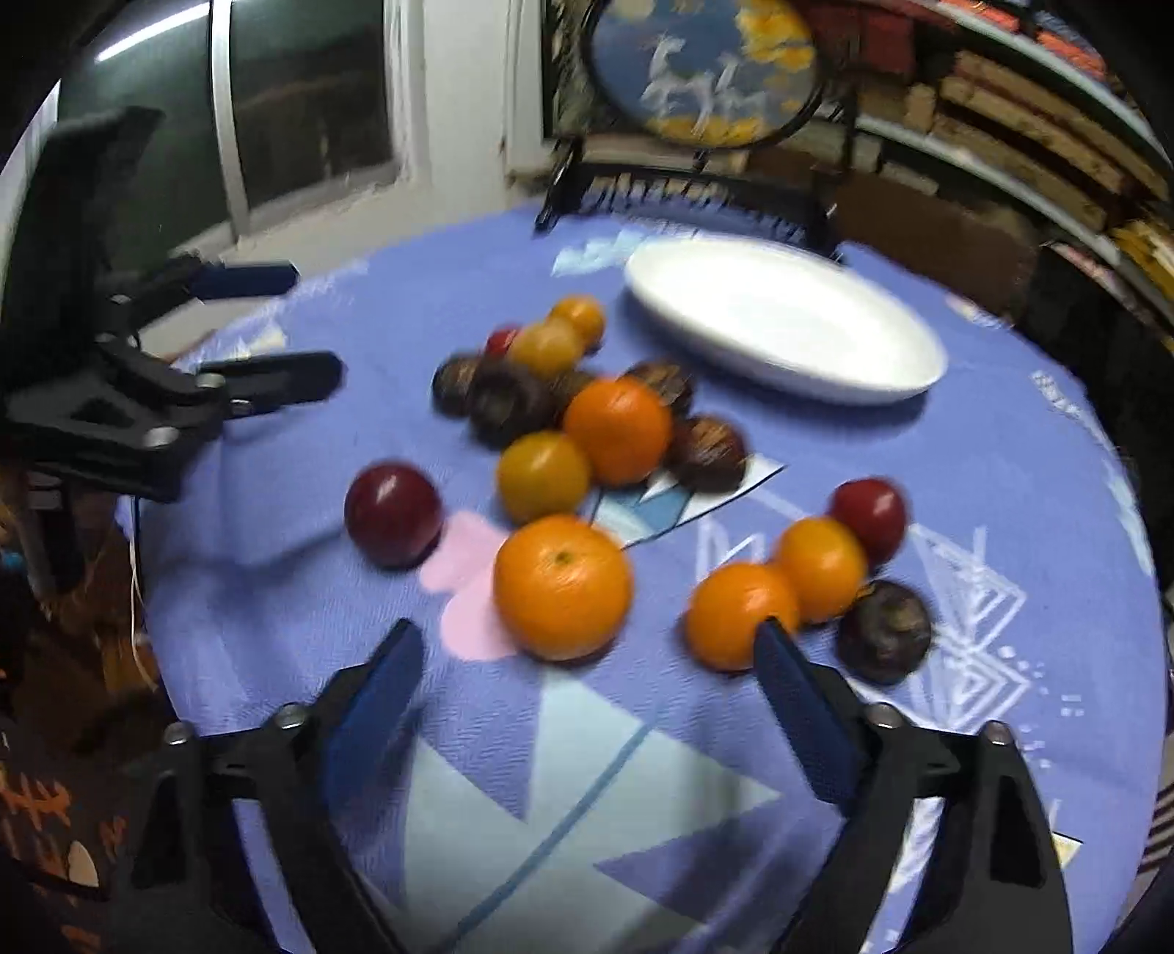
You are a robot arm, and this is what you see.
Seen from in front of a backlit sign showing this photo, does the dark brown wrinkled fruit near (886, 630) appear to the right or left of the dark red round fruit near (393, 511)? Answer: right
Suppose the picture is mirrored top-to-bottom. Is the dark brown wrinkled fruit near (886, 630) then to the left or right of the dark red round fruit near (393, 511)? Answer: right
To drag the white plate near (789, 319) toward the centre of the photo, which way should it be pulled, right or left? Answer: left
